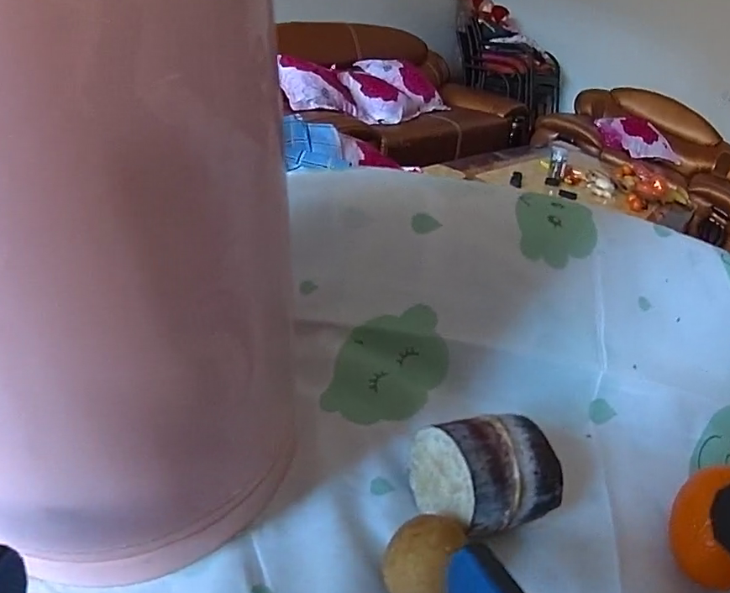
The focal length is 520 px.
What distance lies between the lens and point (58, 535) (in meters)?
0.108

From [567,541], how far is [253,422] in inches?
4.62

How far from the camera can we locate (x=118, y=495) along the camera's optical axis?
0.111 metres

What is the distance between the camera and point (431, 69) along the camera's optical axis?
328.6 cm

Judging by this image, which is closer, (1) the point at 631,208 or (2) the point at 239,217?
(2) the point at 239,217

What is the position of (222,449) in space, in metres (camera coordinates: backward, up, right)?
(-0.130, -0.041, -0.038)

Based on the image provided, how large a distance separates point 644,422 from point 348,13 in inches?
132.72

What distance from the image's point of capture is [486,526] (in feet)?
0.460

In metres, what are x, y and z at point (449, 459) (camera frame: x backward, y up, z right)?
(-0.146, -0.047, 0.026)

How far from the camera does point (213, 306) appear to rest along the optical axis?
0.116 metres

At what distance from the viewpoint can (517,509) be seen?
14.1cm

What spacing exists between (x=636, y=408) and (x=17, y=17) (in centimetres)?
25.2

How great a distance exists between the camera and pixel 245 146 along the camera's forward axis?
0.371ft

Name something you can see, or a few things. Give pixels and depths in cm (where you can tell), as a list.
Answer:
- tall pink kettle (33, 207): 7.7 cm
- large orange (701, 530)
- small yellowish round fruit (415, 568): 12.2 cm
- cut purple-skinned chunk (491, 475): 13.9 cm

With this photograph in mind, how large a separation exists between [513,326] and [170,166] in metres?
0.169

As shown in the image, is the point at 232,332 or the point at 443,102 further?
the point at 443,102

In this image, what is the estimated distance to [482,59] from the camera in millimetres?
3675

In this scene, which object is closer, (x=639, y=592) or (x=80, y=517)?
(x=80, y=517)
